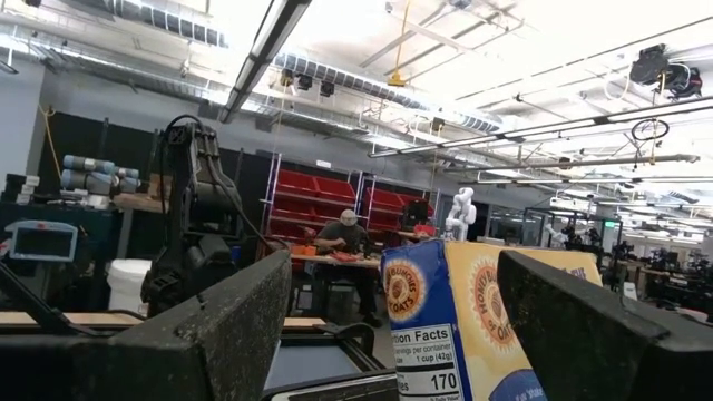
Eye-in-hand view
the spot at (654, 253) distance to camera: 4.34 meters
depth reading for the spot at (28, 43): 3.87 meters
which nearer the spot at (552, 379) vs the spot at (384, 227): The spot at (552, 379)
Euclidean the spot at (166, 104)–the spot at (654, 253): 6.36 meters
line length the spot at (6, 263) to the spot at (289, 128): 3.32 meters
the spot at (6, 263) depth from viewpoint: 2.06 meters
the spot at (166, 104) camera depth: 4.58 meters
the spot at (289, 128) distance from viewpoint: 4.89 meters
